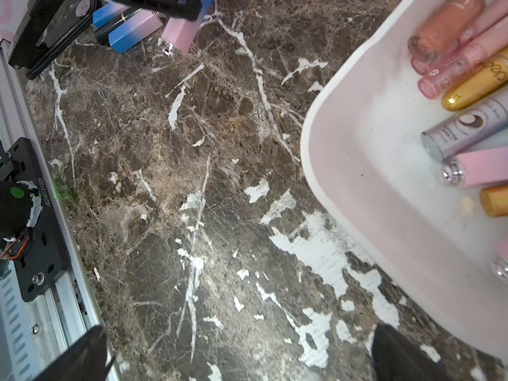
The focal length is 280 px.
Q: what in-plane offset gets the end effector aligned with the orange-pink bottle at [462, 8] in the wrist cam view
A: 15 centimeters to the right, 9 centimeters up
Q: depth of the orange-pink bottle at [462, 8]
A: 18 centimeters
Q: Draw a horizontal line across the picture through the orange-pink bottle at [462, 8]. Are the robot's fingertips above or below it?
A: below
